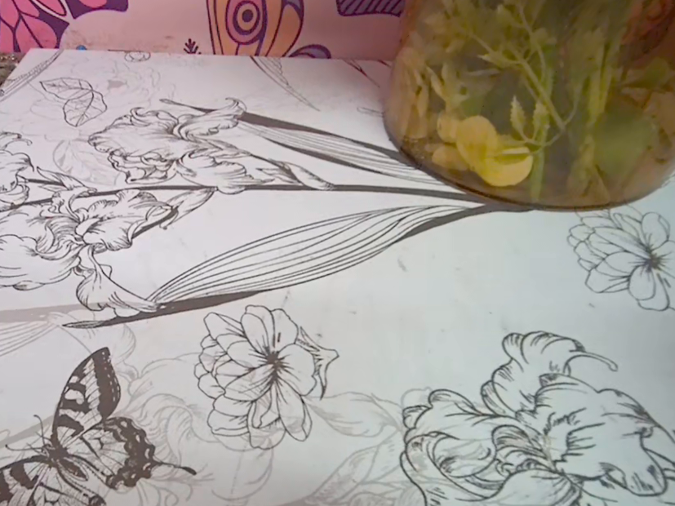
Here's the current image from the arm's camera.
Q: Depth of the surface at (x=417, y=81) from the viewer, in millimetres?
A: 318 mm
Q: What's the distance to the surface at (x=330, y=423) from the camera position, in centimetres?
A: 20.9 cm
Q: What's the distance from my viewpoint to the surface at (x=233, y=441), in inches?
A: 7.7 in
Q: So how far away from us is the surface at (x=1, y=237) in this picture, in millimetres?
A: 252 mm
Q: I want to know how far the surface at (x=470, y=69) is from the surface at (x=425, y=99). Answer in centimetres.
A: 2.7 cm
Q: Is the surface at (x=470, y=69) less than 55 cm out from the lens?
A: yes
